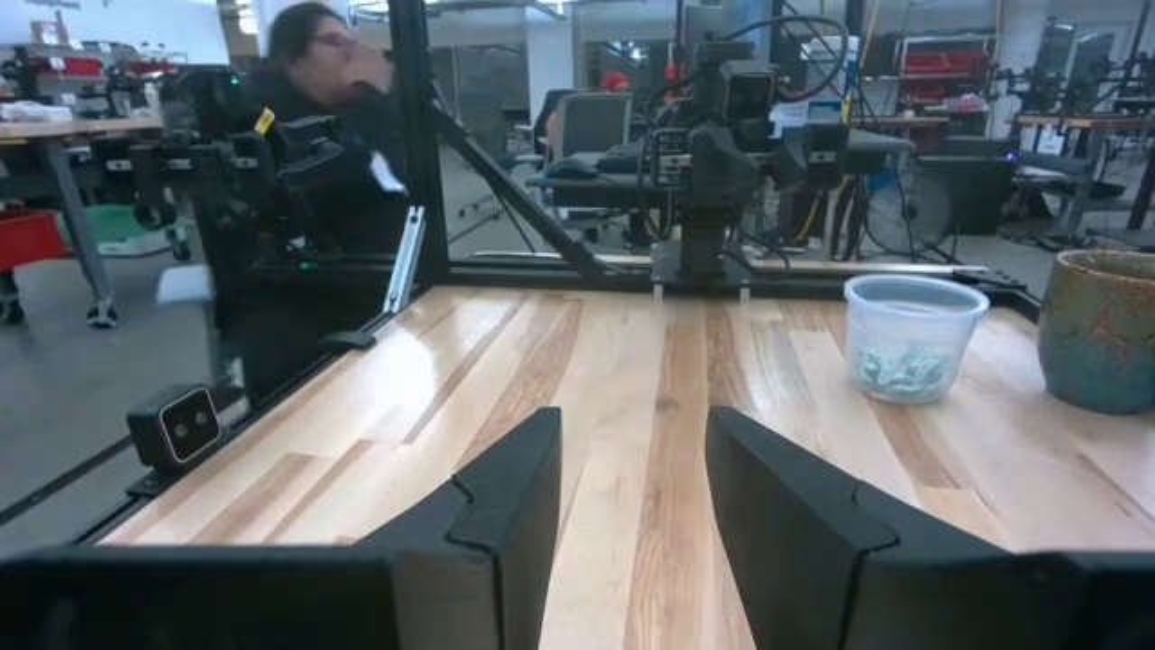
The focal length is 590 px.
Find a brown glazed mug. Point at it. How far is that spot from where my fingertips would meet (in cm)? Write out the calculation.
Where the fingertips would meet: pixel (634, 427), depth ≈ 10.9 cm
Brown glazed mug: pixel (1101, 329), depth ≈ 43.9 cm
Ahead = object depth - fingertip depth = 43.9 - 10.9 = 33.0 cm
Right of the fingertips ≈ 38.6 cm
Down from the fingertips ≈ -1.7 cm
Straight-line distance = √(ahead² + right² + down²) = √(33.0² + 38.6² + (-1.7)²) = 50.8 cm
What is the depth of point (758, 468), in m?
0.082
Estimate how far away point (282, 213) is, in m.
0.847
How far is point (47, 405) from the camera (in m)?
2.226
